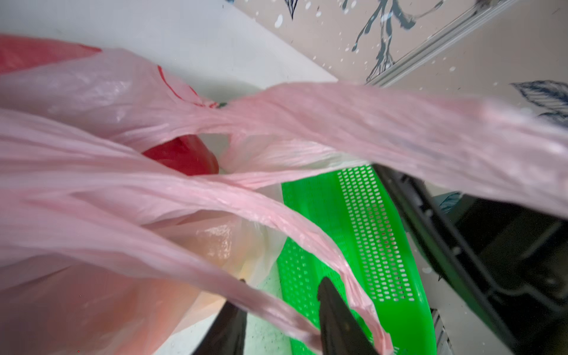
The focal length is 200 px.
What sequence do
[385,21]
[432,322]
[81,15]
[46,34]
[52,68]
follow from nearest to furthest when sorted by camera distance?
[52,68] → [46,34] → [81,15] → [432,322] → [385,21]

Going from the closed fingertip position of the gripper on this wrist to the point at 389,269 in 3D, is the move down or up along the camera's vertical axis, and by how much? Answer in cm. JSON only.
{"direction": "down", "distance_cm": 11.4}

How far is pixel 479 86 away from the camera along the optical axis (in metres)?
0.557

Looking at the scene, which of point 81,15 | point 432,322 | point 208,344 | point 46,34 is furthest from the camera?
point 432,322

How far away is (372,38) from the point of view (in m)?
0.598

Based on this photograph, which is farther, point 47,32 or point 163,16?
point 163,16

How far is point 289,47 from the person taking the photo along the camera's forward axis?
536 millimetres

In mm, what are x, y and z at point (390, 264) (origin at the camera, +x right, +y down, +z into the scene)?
(199, 157, 368)

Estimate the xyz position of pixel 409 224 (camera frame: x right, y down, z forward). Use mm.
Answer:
(63, 24, 99)

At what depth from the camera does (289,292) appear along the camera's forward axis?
9.88 inches

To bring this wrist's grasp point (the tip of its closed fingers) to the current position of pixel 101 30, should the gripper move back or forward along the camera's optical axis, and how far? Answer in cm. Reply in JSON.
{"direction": "forward", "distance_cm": 13.4}

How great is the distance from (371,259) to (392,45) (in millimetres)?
615

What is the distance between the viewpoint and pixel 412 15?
0.553 m

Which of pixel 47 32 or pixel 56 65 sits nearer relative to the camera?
pixel 56 65

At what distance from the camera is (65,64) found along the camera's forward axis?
90mm

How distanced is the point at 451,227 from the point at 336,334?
56 mm

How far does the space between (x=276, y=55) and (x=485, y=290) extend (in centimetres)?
50.8

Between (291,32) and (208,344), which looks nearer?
(208,344)

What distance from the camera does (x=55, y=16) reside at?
20.3cm

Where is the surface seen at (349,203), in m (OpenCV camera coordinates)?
(0.142, 0.060, 0.425)

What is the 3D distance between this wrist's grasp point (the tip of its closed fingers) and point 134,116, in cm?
10.9

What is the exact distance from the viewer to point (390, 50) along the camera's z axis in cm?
65.0

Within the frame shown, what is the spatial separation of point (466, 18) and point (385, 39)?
220 mm

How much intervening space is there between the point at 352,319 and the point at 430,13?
777 mm

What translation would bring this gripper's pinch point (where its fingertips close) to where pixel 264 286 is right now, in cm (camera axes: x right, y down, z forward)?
(-2.3, 8.6, 16.4)

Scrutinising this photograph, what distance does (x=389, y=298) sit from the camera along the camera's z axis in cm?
36.0

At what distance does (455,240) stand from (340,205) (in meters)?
0.361
